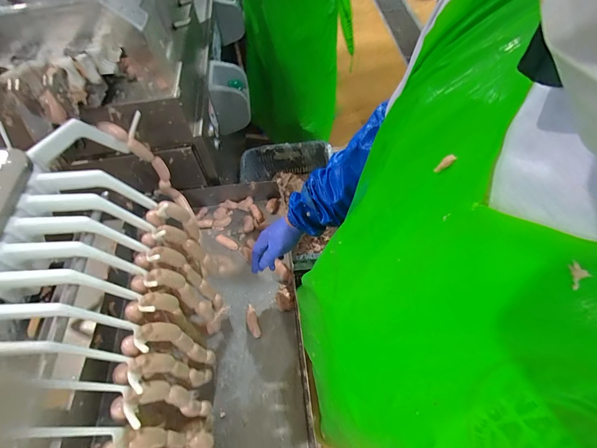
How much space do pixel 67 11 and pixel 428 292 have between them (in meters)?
0.725

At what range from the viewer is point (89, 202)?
1.391ft

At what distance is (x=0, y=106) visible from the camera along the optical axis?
0.629 m

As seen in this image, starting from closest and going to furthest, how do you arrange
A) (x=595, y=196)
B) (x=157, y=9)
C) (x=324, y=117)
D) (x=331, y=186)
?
(x=595, y=196), (x=331, y=186), (x=157, y=9), (x=324, y=117)

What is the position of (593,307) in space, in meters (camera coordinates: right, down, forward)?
(0.124, 0.035, 0.131)

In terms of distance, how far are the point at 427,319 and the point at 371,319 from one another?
54 millimetres

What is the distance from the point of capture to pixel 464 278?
18.3cm

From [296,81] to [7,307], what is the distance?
3.629 ft

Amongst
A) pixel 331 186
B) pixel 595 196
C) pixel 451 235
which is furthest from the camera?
pixel 331 186

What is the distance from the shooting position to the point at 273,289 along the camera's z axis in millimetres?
750

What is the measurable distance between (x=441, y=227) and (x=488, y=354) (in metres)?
0.075

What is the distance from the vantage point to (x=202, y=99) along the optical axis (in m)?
0.806

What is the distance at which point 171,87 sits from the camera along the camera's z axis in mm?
645

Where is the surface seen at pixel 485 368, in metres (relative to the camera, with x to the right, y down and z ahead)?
(0.103, 0.079, 0.173)

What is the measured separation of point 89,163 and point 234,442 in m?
0.680

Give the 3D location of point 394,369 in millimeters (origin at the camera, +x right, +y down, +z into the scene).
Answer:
(71, 109, 234)

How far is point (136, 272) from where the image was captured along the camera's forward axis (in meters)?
0.437

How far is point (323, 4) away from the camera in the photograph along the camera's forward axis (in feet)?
3.639

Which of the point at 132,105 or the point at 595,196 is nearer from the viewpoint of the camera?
the point at 595,196

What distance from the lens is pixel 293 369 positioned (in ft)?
2.144

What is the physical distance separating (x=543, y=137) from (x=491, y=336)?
0.345 feet

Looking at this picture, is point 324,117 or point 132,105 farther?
point 324,117

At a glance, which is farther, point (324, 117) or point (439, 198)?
point (324, 117)
